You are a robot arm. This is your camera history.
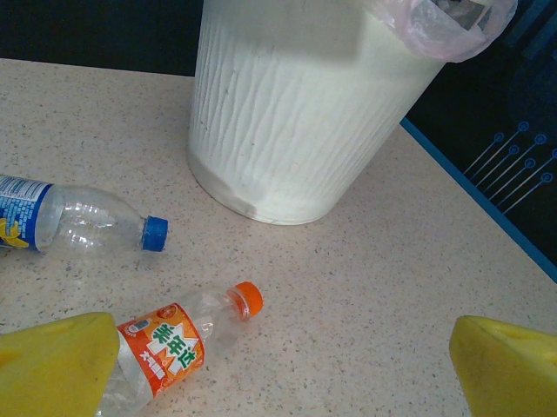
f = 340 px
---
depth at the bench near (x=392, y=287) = 40.2 cm.
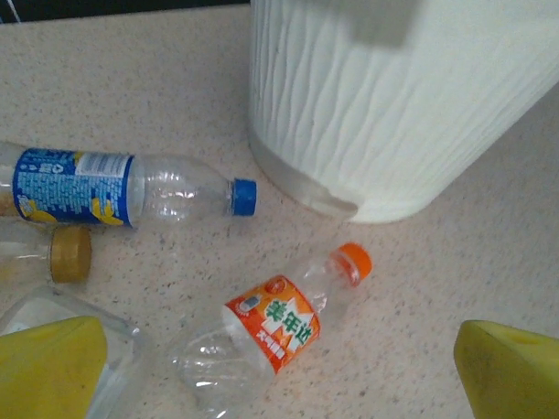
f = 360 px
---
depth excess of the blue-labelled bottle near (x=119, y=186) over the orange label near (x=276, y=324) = 3.8 cm.
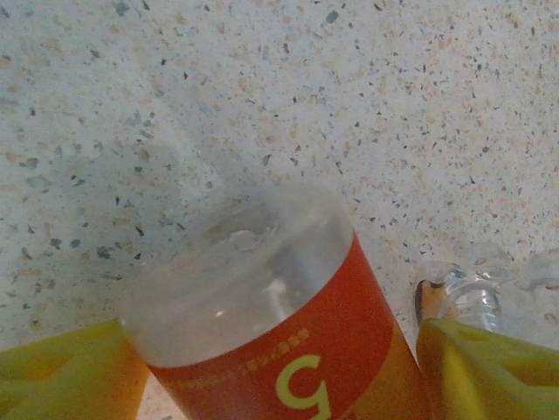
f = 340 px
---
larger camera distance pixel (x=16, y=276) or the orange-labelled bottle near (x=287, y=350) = Pixel (x=16, y=276).
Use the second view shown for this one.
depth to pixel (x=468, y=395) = 8.8 cm.
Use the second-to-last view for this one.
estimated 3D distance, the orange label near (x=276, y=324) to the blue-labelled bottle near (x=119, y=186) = 14.6 cm.
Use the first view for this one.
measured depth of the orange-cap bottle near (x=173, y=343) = 22.3 cm.
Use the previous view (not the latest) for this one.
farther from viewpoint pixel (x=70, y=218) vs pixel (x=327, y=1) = Pixel (x=70, y=218).
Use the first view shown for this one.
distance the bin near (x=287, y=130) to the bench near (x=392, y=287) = 23.0 cm.
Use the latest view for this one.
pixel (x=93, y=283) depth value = 9.8 cm.
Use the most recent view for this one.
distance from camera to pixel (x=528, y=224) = 17.5 cm.
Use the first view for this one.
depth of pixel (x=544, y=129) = 57.3 cm.
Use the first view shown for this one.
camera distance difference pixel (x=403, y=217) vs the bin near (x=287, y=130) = 20.4 cm.
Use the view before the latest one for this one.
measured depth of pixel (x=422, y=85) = 18.8 cm.
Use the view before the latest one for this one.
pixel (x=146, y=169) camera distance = 26.5 cm.
